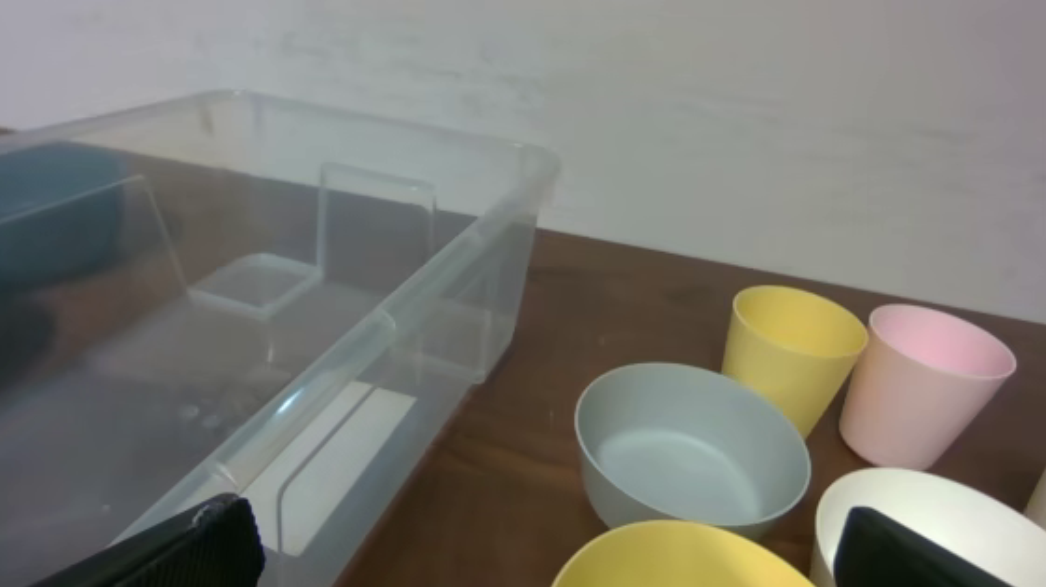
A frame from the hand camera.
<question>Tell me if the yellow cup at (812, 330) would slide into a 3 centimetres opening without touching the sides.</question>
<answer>No</answer>
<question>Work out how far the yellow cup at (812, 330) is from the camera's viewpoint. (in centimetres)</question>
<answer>Roughly 37.4 centimetres.</answer>
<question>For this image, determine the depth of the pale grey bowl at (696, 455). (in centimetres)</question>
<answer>Looks like 35.7 centimetres.</answer>
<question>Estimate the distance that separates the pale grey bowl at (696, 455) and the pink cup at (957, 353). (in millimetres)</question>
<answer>That's roughly 167 millimetres.</answer>
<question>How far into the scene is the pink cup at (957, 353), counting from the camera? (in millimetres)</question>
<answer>Approximately 357 millimetres.</answer>
